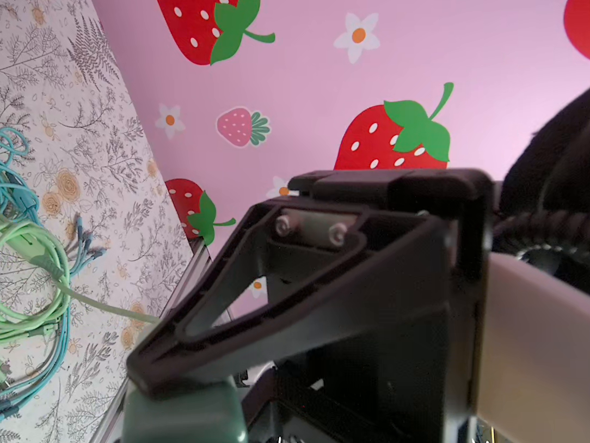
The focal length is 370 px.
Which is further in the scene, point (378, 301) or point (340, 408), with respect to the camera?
point (340, 408)

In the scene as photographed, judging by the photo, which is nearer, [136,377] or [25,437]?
[136,377]

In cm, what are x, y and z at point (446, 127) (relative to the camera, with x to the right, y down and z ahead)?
(21.8, -13.2, 67.0)

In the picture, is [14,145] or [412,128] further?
[412,128]

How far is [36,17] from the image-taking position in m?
0.411

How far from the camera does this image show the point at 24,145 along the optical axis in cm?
35.2

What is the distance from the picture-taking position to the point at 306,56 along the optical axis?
0.632 m

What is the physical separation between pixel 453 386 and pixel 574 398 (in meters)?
0.025

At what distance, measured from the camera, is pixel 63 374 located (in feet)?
1.127

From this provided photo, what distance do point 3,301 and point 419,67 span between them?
2.076ft

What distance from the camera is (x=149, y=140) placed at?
2.290 feet

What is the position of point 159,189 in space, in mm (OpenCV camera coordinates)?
(-250, -56, 636)

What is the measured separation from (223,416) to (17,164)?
40.2cm

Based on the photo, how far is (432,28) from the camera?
0.615 m

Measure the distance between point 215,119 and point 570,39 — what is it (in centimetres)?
49.5

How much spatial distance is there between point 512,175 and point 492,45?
51.0 cm

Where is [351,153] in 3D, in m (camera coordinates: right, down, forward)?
(0.085, -0.107, 0.692)

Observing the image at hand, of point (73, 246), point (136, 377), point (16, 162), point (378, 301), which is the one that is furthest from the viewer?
point (73, 246)

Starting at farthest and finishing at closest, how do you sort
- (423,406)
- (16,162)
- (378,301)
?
1. (16,162)
2. (423,406)
3. (378,301)

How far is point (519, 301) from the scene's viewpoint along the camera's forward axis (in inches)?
4.78

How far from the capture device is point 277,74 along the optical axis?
0.643 m

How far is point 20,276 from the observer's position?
0.313m

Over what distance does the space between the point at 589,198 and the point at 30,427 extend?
0.421 metres
